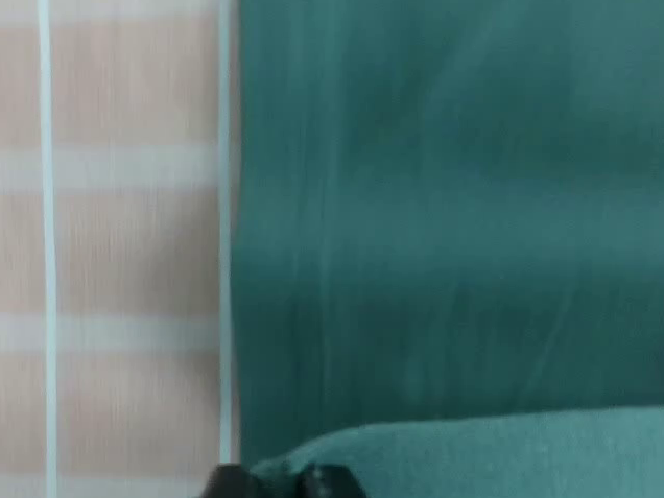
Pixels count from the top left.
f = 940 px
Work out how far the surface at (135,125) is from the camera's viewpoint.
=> Around 23.3 cm
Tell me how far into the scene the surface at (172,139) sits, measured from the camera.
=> Around 23.2 cm
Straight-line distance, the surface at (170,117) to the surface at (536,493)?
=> Around 12.2 cm
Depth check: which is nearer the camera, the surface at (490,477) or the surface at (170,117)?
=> The surface at (490,477)
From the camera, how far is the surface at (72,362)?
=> Around 23.7 cm
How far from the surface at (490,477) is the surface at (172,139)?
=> Around 11.1 cm
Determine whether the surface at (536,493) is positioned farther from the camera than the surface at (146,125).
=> No
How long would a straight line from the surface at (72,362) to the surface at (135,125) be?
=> Around 6.2 cm
